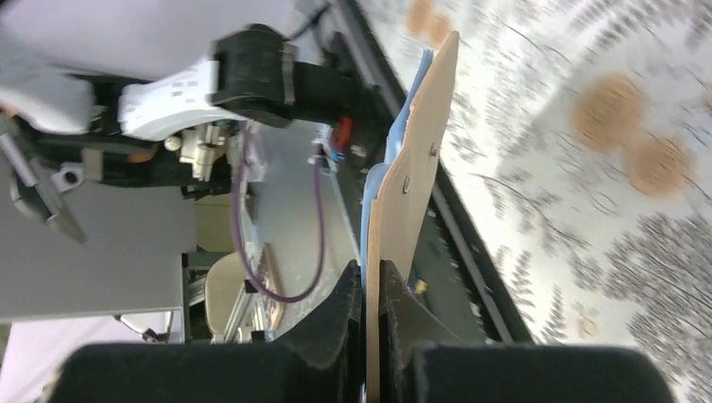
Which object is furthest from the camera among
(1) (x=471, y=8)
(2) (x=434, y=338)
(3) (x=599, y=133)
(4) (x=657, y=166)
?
(1) (x=471, y=8)

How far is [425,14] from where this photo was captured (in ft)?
1.20

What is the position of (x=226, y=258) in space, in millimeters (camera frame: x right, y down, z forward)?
(-465, 207, 1488)

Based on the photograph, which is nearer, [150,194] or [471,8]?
[471,8]

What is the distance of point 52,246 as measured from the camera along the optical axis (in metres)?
2.01

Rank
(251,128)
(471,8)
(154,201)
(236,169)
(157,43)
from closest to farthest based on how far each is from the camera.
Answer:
(471,8)
(157,43)
(251,128)
(236,169)
(154,201)

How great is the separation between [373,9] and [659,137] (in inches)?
13.36

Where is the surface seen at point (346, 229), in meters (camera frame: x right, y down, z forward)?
(-0.010, 0.032, 0.473)

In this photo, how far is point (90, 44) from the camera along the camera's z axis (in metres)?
0.67

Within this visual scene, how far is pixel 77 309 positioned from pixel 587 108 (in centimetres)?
228.7

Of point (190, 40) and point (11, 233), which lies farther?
point (11, 233)

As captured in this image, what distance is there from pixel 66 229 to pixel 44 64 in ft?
1.01

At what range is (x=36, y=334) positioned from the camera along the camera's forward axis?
2743mm

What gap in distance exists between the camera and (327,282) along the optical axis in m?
0.51

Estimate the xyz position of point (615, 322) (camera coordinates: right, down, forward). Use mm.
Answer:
(134, 62, 202)

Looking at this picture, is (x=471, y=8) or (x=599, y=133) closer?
(x=599, y=133)

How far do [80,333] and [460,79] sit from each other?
3.34 m

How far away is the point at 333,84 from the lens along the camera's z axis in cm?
44.5

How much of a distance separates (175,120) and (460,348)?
508mm

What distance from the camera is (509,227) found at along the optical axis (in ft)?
0.88

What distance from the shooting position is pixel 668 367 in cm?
17.9

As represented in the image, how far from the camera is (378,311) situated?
93mm

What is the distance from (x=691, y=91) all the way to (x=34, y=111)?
54.9 cm
